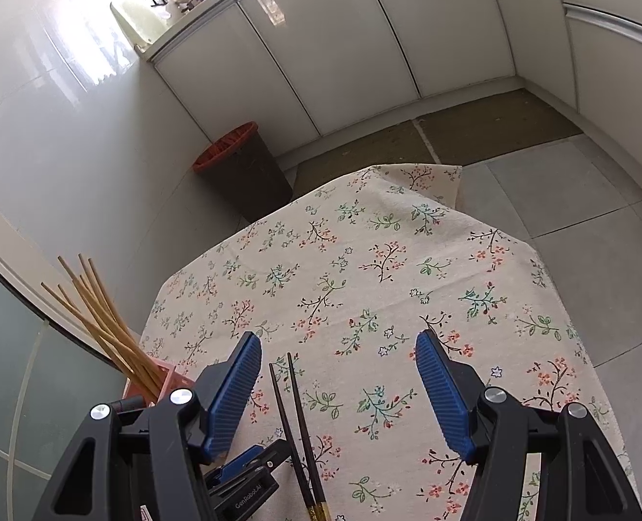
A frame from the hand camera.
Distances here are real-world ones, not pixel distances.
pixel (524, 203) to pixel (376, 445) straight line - 62.4 cm
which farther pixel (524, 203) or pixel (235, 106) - pixel (235, 106)
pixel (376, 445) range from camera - 20.3 cm
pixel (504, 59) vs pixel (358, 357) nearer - pixel (358, 357)
